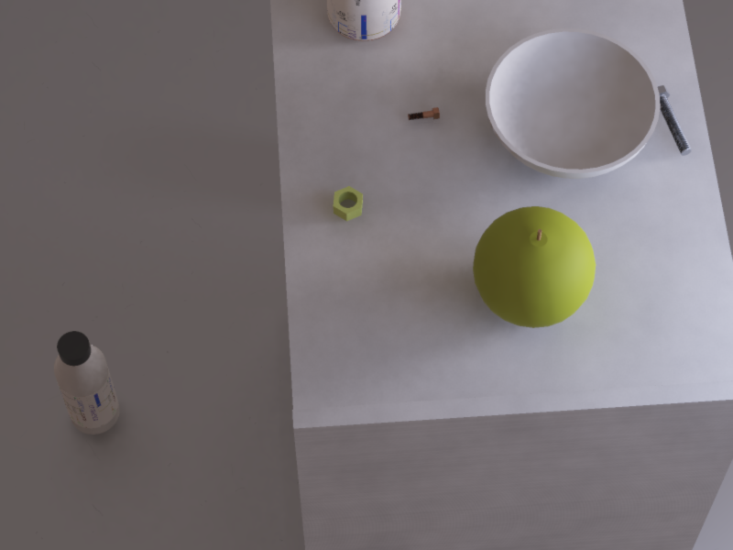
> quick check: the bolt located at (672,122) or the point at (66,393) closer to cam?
bolt located at (672,122)
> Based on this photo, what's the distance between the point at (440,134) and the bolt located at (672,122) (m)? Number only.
0.16
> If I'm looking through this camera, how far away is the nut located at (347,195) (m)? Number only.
1.23
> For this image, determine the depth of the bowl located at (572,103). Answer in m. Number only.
1.27
